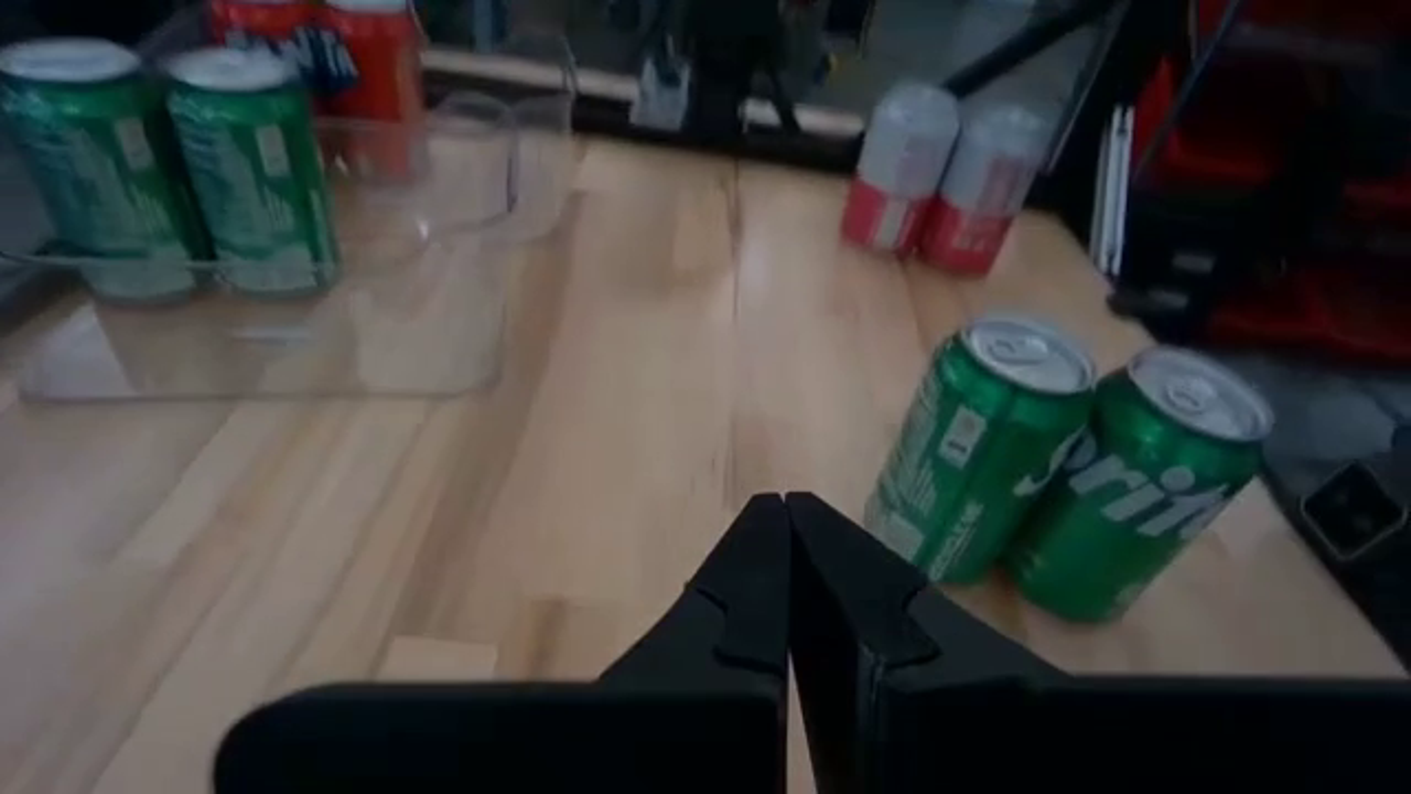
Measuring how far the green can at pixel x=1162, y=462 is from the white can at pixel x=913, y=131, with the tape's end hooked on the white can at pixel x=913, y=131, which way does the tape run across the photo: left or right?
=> right
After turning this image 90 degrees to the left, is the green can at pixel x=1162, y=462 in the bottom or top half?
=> top
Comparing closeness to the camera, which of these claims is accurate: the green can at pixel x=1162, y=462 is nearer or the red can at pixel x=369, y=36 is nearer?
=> the green can is nearer
